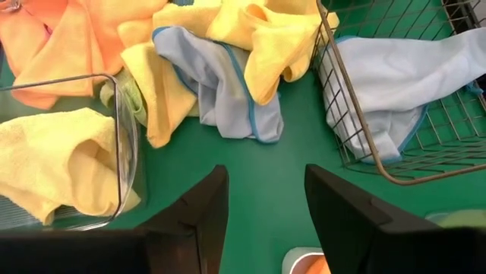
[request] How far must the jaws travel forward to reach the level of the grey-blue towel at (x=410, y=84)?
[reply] 227 millimeters
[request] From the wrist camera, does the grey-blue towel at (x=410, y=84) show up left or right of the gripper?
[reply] Right
